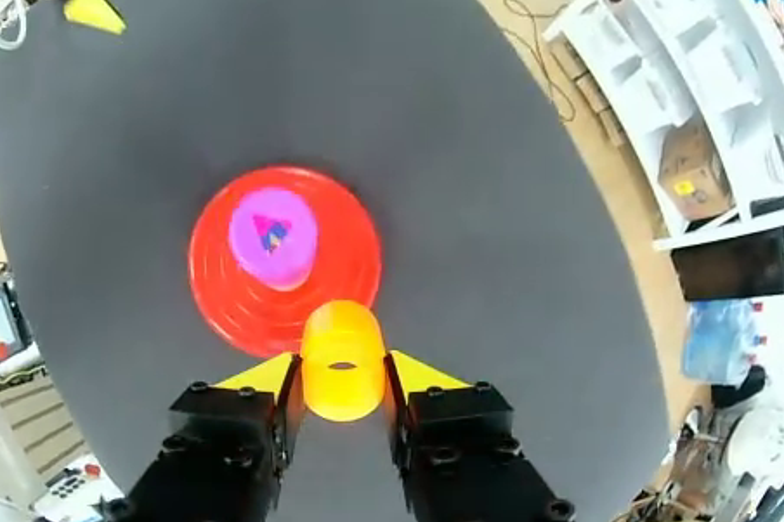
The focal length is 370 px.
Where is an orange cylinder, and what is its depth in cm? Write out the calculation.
Position in the image: (340, 359)
Endpoints: (302, 361), (384, 361)
Size in pixels = 384 - 302 = 82 px
Real size ~ 2.3 cm
Depth = focal length * real size / size in pixels = 370 * 2.3 / 82 = 10.4 cm
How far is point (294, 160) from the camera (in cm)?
34.3
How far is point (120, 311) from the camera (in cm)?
29.2
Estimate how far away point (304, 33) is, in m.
0.366
